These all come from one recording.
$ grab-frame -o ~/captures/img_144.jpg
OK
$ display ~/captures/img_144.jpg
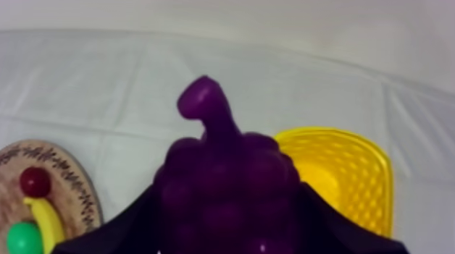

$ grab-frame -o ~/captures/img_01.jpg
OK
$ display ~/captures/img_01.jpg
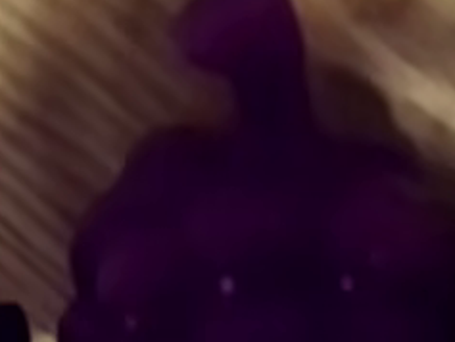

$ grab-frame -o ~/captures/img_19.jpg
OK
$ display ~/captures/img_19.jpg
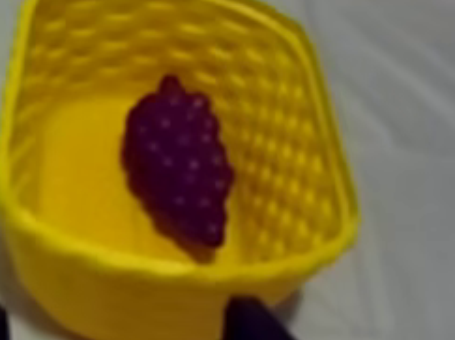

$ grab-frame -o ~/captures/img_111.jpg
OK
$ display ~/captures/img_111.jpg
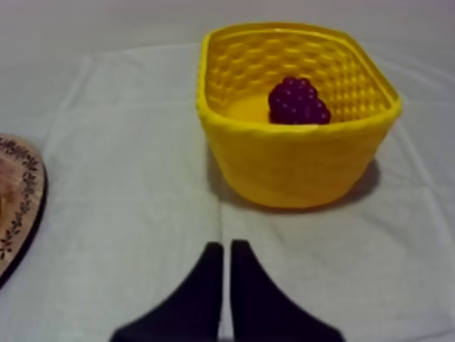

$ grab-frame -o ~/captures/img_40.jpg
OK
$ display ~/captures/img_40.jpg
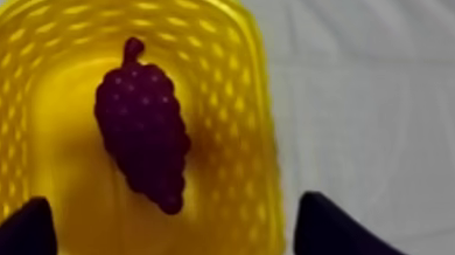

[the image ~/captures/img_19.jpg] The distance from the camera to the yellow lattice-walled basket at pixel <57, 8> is 0.418 m.
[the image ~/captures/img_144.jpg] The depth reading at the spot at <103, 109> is 0.422 m.
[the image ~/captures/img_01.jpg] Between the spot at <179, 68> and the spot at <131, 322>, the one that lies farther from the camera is the spot at <179, 68>.
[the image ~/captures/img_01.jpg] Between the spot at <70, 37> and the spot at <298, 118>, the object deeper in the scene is the spot at <70, 37>.
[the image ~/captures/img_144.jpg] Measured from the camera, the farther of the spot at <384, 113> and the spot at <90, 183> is the spot at <384, 113>.
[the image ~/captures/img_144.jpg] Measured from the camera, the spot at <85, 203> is 0.357 m away.
